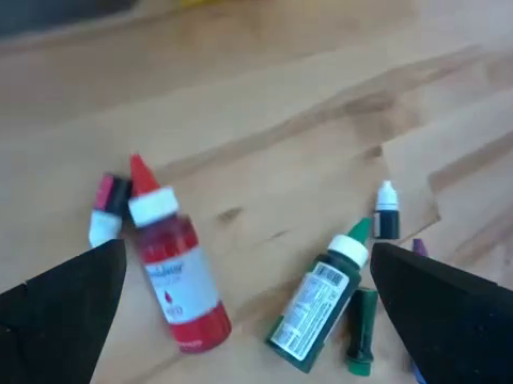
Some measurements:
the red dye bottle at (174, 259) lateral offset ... Left: 35mm
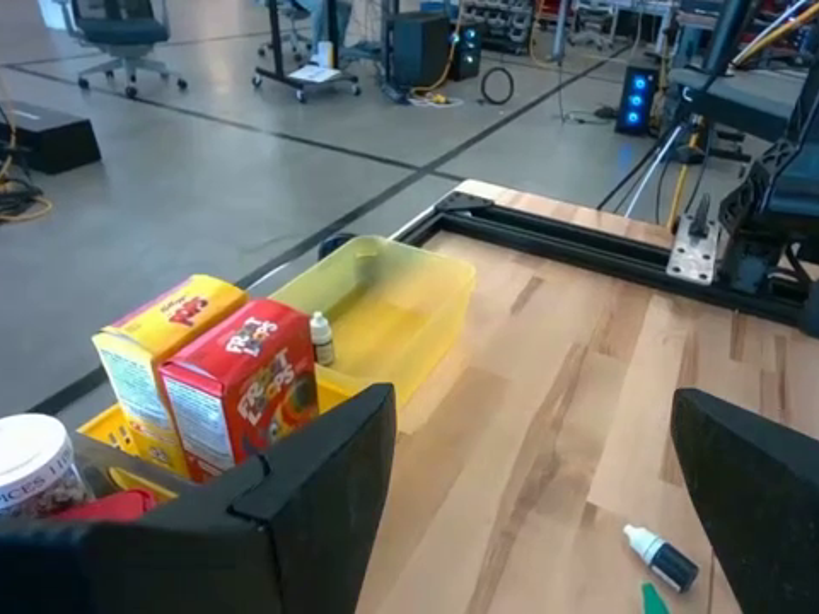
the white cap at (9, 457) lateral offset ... Left: 214mm
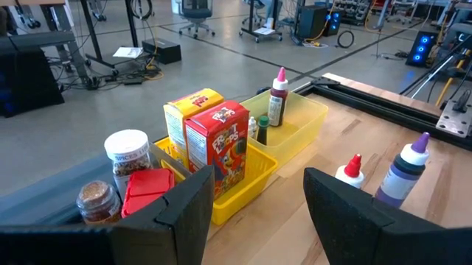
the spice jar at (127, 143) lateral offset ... Left: 129mm
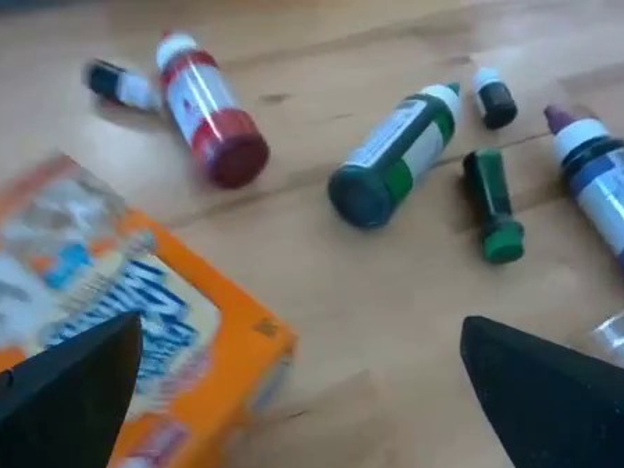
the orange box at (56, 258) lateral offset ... Left: 81mm
